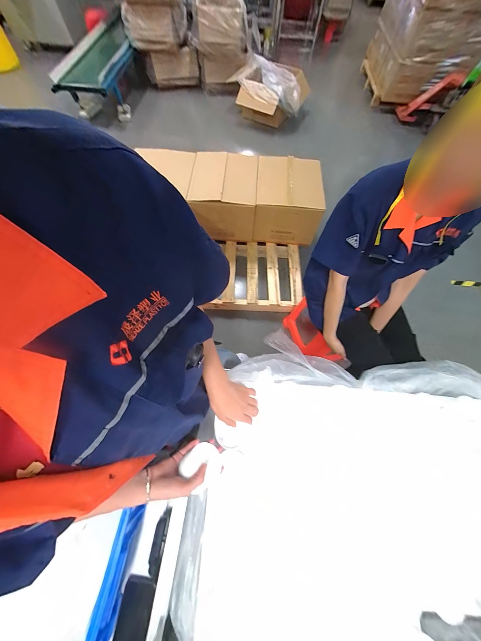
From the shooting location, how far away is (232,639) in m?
0.44

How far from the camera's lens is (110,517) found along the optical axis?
0.52 metres

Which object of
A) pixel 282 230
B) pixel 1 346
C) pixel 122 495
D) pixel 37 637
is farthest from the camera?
pixel 282 230

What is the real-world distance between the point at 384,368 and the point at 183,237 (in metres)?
0.81

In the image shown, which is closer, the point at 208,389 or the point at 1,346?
the point at 1,346

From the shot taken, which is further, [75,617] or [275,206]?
[275,206]

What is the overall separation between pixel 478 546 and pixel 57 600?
103.1cm

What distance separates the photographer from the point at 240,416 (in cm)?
50.2

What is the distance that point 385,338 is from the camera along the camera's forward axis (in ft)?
2.97

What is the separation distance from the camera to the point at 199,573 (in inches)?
20.19

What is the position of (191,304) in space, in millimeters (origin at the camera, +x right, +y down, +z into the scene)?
(-56, -18, 259)

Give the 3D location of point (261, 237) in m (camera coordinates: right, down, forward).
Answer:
(0.156, -0.624, 1.723)

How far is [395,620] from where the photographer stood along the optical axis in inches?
18.25

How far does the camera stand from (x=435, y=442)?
2.288 ft

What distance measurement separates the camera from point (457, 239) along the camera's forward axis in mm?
694

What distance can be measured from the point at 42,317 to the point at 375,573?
31.50 inches

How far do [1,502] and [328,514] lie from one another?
68.3 cm

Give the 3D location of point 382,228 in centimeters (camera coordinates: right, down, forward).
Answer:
(42.7, -27.5, 68.8)

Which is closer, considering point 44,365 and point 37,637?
point 44,365

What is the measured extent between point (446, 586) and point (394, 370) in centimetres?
54.5

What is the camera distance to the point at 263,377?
0.62 metres

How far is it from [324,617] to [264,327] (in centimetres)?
124.9

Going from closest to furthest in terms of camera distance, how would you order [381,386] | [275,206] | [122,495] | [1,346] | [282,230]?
1. [1,346]
2. [122,495]
3. [381,386]
4. [275,206]
5. [282,230]
